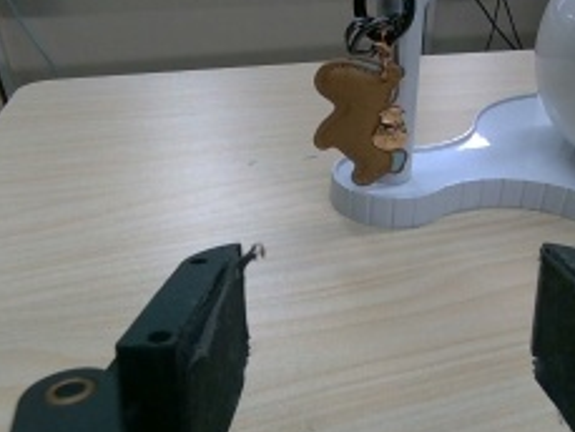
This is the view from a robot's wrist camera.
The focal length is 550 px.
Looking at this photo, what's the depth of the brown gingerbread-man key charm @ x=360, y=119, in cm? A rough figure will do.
23
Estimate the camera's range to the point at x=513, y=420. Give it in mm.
155
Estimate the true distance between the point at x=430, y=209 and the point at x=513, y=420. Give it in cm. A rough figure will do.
11
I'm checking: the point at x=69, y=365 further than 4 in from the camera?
yes
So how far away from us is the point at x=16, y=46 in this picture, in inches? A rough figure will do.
57
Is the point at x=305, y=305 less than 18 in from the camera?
yes
